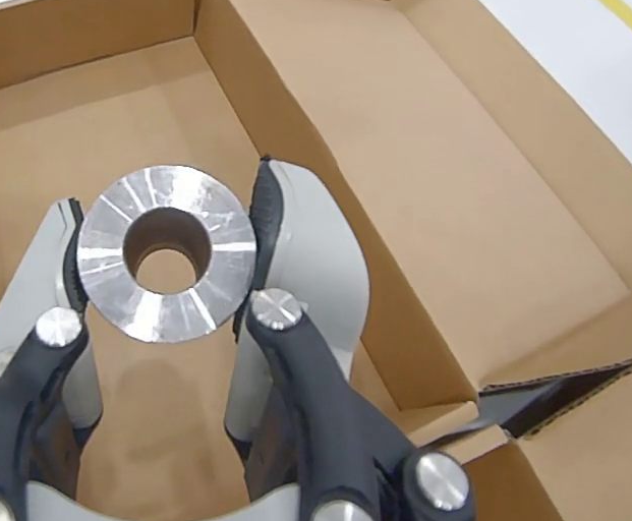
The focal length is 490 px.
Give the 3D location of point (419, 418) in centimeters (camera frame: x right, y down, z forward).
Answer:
(4.6, 7.2, 24.9)

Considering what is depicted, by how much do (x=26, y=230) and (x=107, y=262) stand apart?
21.8 centimetres

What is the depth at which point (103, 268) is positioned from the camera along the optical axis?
102mm

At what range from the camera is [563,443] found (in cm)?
24.9

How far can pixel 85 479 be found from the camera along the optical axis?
0.240 metres

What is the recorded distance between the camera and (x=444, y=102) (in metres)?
0.378

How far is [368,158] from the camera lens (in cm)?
28.4

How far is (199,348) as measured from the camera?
0.914 feet

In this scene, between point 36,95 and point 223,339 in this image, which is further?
point 36,95

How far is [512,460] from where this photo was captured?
0.240 m

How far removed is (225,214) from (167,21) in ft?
0.966

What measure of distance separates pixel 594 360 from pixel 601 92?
1.429 m

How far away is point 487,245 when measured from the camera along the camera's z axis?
30.0 cm

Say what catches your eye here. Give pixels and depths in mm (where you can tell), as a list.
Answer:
- empty cardboard box [39, 132]: 300 mm
- metal ring [207, 305]

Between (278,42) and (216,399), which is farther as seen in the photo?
(278,42)

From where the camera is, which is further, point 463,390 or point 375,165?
point 375,165

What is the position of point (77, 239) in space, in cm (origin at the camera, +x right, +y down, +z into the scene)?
(-5.4, -0.4, 10.2)

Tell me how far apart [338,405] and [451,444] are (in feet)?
0.550
